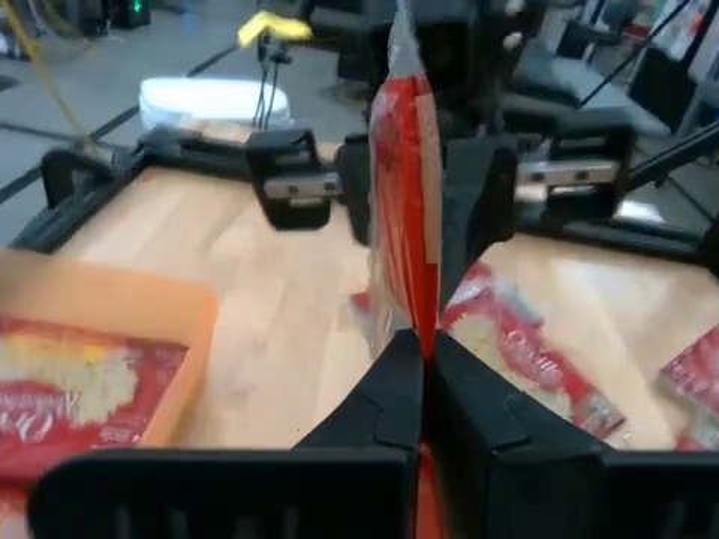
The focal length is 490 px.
Along the camera's viewing axis, the point at 583,117 is 0.21 m out.
The image puts the point at 617,174 at a depth of 0.22 m.
The point at 598,136 has a depth from the camera of 0.21 m.
The scene depth at the point at 695,30 is 3.35 m.
